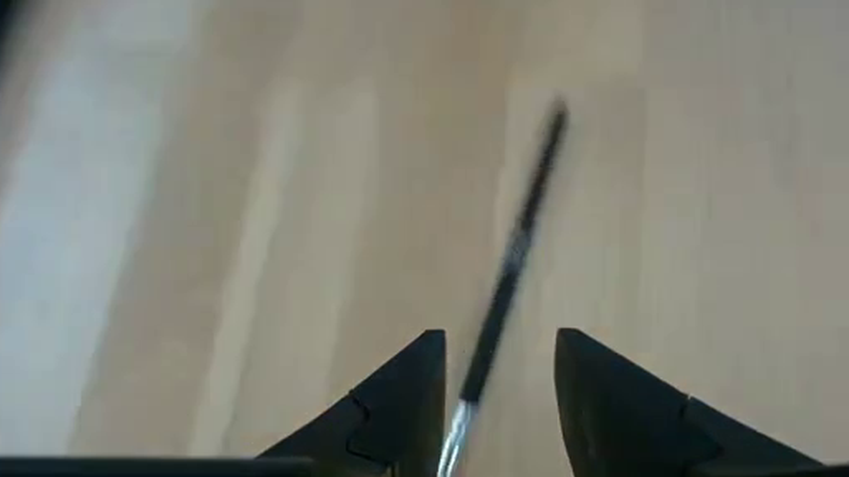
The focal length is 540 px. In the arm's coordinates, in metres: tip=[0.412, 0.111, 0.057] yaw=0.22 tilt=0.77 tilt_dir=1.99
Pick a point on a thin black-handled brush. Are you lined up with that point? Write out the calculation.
Thin black-handled brush: pixel (520, 244)
Going straight down, the gripper lands at: (529, 396)
Gap right in the image ≈ 0.000 m
Gap up in the image ≈ 0.049 m
Image right, in the arm's axes = (cos(yaw), sin(yaw)) = (cos(0.22), sin(0.22)) = (0.976, 0.218)
Image up, in the arm's axes = (-sin(yaw), cos(yaw)) = (-0.218, 0.976)
Move = gap right × image right + gap up × image up = 0.000 × (0.976, 0.218) + 0.049 × (-0.218, 0.976) = (-0.011, 0.048) m
Target = tip + move = (0.412, 0.111) + (-0.011, 0.048) = (0.401, 0.159) m
Distance to move = √((-0.011)² + 0.048²) = 0.049 m
Lined up (within 0.02 m)? 0.049 ≥ 0.02, so no
